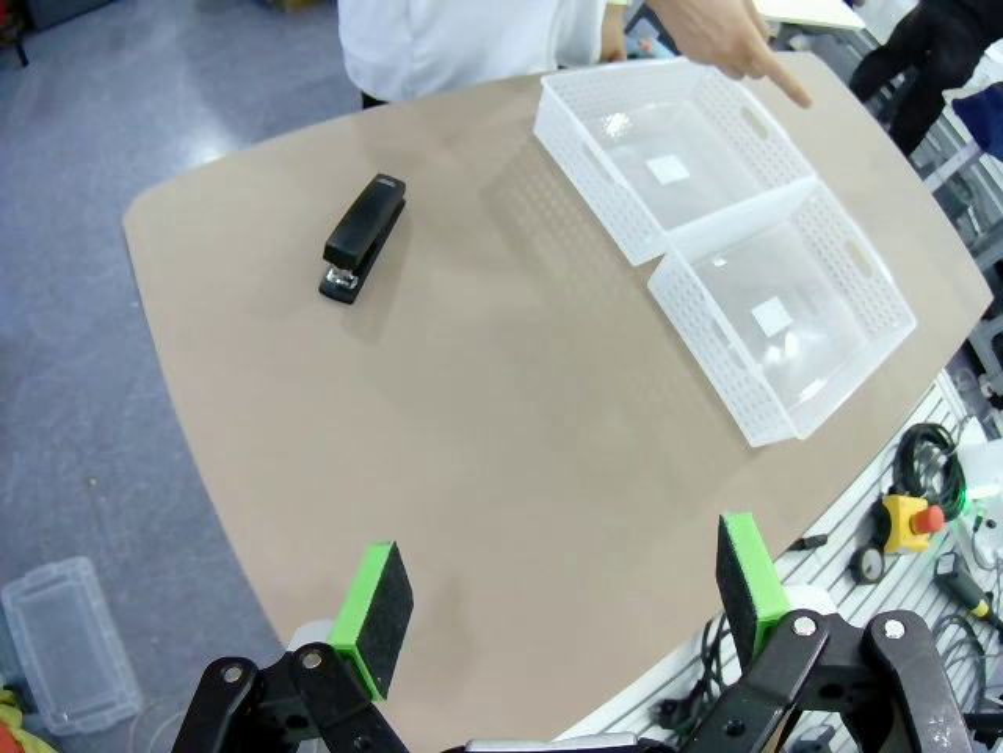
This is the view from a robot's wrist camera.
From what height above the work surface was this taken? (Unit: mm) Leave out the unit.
434

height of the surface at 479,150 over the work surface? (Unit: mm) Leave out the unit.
0

